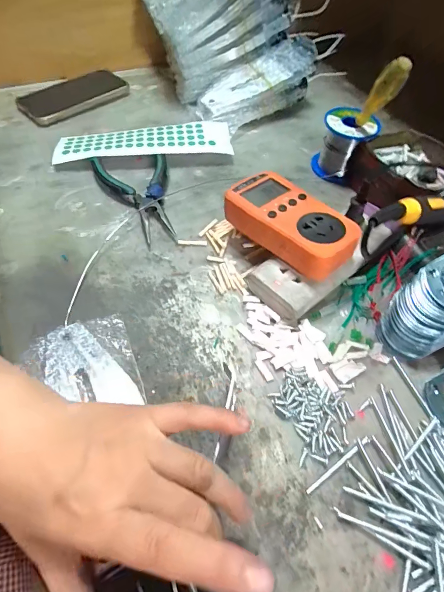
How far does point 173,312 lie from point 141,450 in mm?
159

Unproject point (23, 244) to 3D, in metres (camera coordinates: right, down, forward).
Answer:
(-0.207, -0.054, 0.362)

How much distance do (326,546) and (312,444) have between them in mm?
62

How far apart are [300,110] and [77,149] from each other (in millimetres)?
342

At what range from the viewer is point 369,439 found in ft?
0.867

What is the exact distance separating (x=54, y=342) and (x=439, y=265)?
31.9 centimetres

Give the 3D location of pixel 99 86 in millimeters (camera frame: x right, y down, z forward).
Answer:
(-182, -311, 519)

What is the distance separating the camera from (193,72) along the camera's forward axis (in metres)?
0.509

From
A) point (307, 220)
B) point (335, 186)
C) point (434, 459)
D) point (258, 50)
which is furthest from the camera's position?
point (258, 50)

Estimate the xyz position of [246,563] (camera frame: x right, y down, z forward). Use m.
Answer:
(0.010, 0.104, 0.135)

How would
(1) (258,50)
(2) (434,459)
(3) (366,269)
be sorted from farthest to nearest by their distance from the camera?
1. (1) (258,50)
2. (3) (366,269)
3. (2) (434,459)

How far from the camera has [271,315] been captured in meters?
0.325

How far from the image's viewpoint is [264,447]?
0.855 ft

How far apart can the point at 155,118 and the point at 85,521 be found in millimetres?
511

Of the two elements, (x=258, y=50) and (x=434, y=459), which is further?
(x=258, y=50)

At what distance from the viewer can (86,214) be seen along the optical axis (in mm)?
391

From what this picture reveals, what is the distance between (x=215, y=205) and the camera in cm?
41.5

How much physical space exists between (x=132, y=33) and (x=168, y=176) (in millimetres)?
340

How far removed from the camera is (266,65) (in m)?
0.503

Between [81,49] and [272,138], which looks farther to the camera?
[81,49]

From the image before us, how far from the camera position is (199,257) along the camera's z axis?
1.200 ft

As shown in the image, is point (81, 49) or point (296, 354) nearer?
point (296, 354)

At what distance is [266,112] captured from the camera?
0.507m
